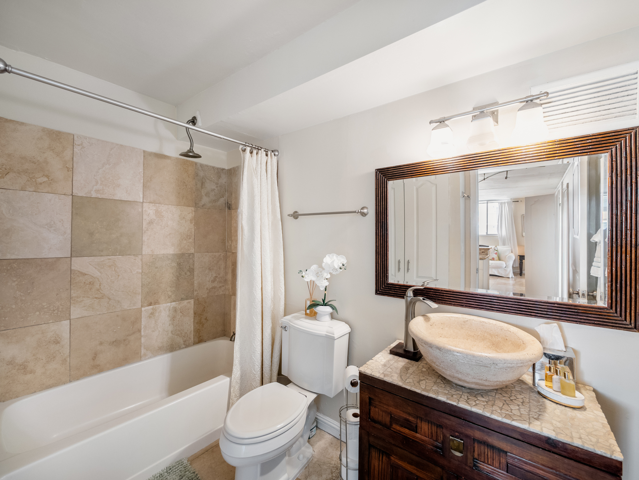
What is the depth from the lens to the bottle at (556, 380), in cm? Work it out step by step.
Edge pixels: (556, 365), (555, 391)
Physical size across the view ≈ 10.1 cm
Size in the image = √((556 − 555)² + (391 − 365)²) = 26 px
Focal length ≈ 260 px
Distance from the camera = focal length × physical size / size in the image = 260 × 10.1 / 26 = 101.0 cm
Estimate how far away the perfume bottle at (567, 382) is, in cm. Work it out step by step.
Edge pixels: (567, 371), (568, 396)
Physical size across the view ≈ 9.6 cm
Size in the image = √((568 − 567)² + (396 − 371)²) = 25 px
Distance from the camera = focal length × physical size / size in the image = 260 × 9.6 / 25 = 99.8 cm
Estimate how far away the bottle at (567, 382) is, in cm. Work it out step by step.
Edge pixels: (567, 371), (568, 396)
Physical size across the view ≈ 9.5 cm
Size in the image = √((568 − 567)² + (396 − 371)²) = 25 px
Distance from the camera = focal length × physical size / size in the image = 260 × 9.5 / 25 = 98.8 cm
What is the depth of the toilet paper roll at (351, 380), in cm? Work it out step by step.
Edge pixels: (351, 365), (351, 392)
Physical size across the view ≈ 15.9 cm
Size in the image = 392 − 365 = 27 px
Distance from the camera = focal length × physical size / size in the image = 260 × 15.9 / 27 = 153.1 cm
